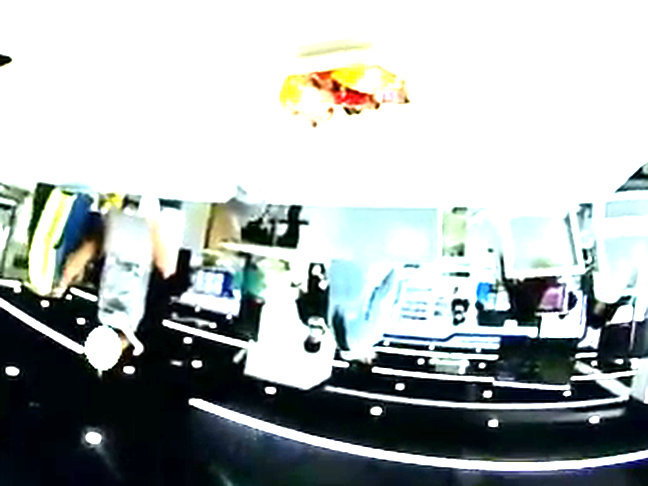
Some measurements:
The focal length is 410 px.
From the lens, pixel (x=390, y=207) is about 1.292 metres away.
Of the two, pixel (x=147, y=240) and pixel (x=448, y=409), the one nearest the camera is pixel (x=147, y=240).
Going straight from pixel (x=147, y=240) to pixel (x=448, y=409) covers 5.163 metres.
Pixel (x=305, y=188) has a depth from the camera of 1.069 metres.
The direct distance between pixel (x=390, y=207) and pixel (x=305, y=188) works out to 0.345 metres.
